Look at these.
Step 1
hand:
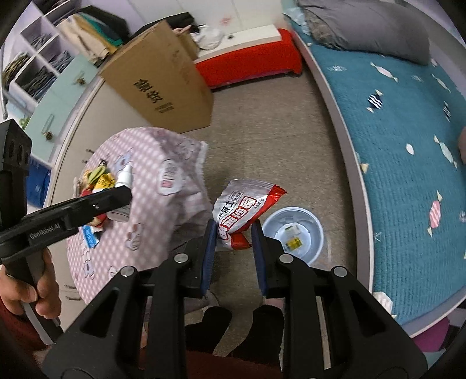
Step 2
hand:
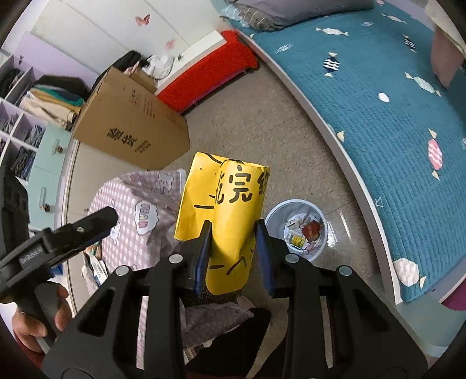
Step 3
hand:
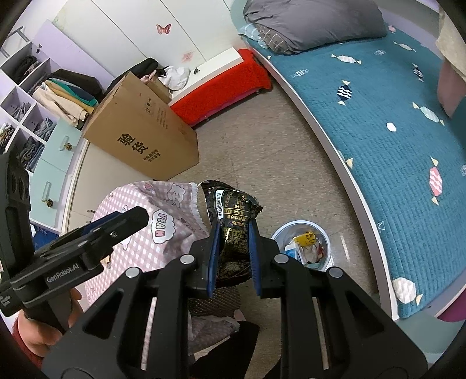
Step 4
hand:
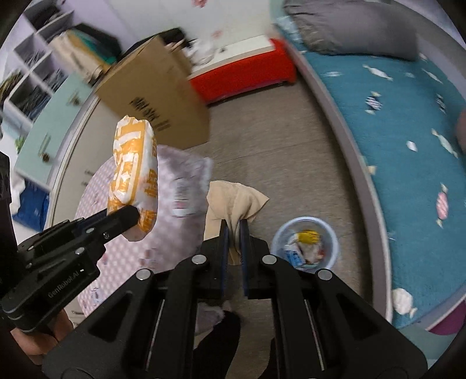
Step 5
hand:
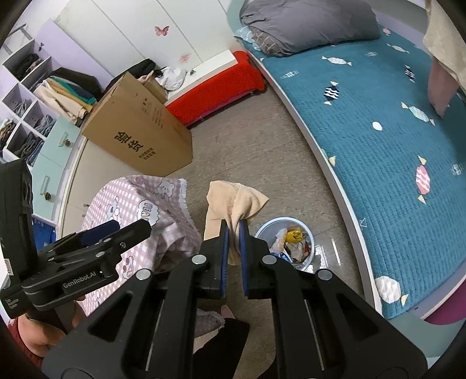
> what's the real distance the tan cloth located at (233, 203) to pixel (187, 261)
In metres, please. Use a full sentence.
Between the tan cloth located at (233, 203) and pixel (187, 261), the distance is 0.057 metres.
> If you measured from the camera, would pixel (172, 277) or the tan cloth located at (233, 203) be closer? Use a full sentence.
Comparing pixel (172, 277) with the tan cloth located at (233, 203), the nearer to the camera is pixel (172, 277).
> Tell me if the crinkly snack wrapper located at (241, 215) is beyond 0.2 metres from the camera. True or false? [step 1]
False
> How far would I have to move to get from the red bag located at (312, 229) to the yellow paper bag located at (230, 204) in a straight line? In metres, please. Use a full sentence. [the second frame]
The 3D distance between the red bag located at (312, 229) and the yellow paper bag located at (230, 204) comes to 0.738 metres.
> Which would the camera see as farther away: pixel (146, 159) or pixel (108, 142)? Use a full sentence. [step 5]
Comparing pixel (146, 159) with pixel (108, 142), the object at greater depth is pixel (146, 159).
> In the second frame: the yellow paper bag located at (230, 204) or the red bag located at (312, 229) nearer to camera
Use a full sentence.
Of the red bag located at (312, 229) and the yellow paper bag located at (230, 204), the one nearer the lens is the yellow paper bag.
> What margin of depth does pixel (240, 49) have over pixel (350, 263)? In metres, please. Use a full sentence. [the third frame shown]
Relative to pixel (350, 263), pixel (240, 49) is further back by 0.595 metres.
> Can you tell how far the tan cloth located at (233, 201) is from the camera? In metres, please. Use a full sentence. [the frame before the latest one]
The z-distance from the camera to the tan cloth located at (233, 201) is 0.124 metres.
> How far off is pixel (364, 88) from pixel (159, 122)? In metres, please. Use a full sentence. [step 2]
Going straight from pixel (159, 122) to pixel (364, 88) covers 1.143 metres.
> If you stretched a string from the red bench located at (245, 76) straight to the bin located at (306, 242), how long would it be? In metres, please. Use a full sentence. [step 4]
The bin located at (306, 242) lies at a distance from the red bench located at (245, 76) of about 1.176 metres.
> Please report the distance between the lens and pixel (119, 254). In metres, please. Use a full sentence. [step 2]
The image puts pixel (119, 254) at a depth of 0.353 metres.
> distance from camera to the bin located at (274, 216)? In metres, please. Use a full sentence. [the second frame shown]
The estimated depth of the bin located at (274, 216) from the camera is 0.680 metres.
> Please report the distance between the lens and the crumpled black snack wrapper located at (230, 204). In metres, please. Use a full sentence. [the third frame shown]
Measured from the camera, the crumpled black snack wrapper located at (230, 204) is 0.120 metres away.
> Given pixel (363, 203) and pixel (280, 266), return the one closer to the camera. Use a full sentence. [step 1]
Of pixel (280, 266) and pixel (363, 203), the one nearer the lens is pixel (280, 266).
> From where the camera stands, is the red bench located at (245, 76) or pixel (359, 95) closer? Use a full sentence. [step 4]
Comparing how far the red bench located at (245, 76) and pixel (359, 95) are from the camera, the nearer is pixel (359, 95).
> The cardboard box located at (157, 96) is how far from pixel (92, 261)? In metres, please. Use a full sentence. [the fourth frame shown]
Taking depth into account, pixel (92, 261) and the cardboard box located at (157, 96) are 1.072 metres apart.
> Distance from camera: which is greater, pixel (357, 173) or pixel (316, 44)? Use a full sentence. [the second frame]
For pixel (357, 173) versus pixel (316, 44), the deeper object is pixel (316, 44).
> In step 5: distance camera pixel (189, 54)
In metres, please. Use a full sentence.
The depth at pixel (189, 54) is 1.254 metres.
